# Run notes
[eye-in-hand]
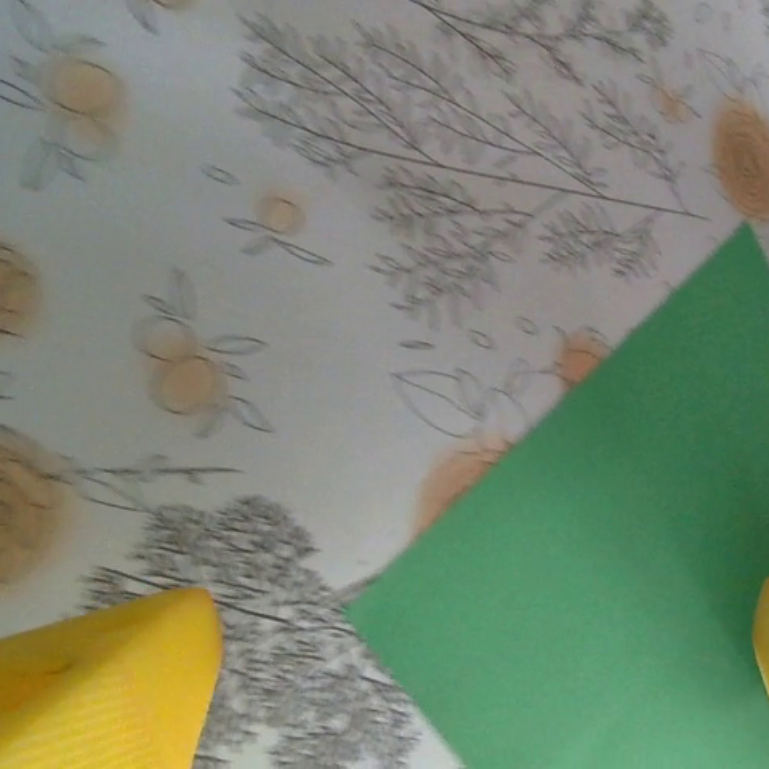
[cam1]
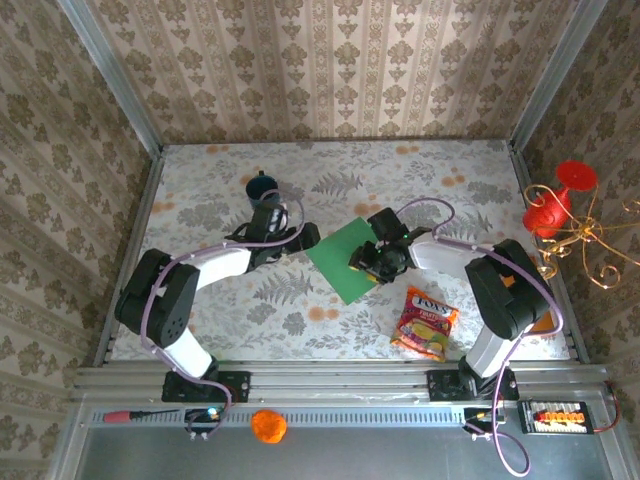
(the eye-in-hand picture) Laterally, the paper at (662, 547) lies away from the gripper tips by 5.5 cm right.
